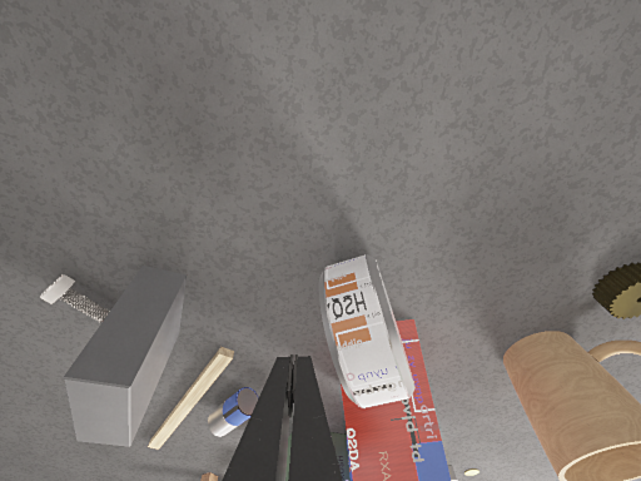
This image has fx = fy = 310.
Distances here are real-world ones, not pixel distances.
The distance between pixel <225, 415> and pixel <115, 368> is 17 cm.
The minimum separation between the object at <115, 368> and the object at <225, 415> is 8 cm.
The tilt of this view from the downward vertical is 34°.
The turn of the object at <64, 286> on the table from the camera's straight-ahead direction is 34°.
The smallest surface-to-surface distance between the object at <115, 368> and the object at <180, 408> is 4 cm.
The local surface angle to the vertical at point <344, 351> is 52°.
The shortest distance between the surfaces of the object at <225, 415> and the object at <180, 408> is 2 cm.
